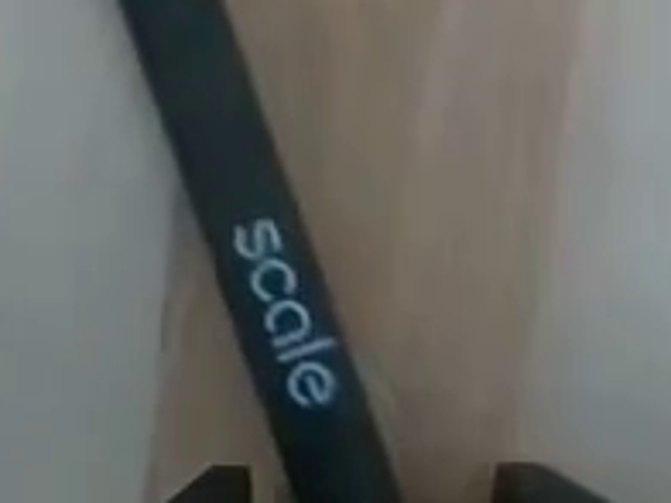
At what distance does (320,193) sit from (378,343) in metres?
0.016

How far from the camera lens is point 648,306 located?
0.363 ft

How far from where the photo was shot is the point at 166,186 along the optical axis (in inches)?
4.53

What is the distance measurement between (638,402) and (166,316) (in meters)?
0.048

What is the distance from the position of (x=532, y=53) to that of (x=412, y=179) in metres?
0.017

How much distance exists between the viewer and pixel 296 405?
107 mm

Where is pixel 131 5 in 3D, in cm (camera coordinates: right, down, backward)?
(-2.1, -2.5, -11.3)

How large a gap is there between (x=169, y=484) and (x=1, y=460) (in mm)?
18

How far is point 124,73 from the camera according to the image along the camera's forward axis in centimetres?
11.6

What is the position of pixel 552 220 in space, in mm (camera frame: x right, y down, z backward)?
(21, -3, -112)

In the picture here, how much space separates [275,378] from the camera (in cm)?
10.8

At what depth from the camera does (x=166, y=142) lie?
0.379 ft

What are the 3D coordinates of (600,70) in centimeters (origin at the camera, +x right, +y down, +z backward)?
(2.6, -1.8, -11.2)

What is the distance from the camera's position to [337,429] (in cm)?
10.7

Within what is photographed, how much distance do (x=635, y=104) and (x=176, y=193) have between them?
0.047m

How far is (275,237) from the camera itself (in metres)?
0.109

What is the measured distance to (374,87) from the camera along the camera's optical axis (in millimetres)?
114

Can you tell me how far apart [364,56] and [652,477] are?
5.1 centimetres
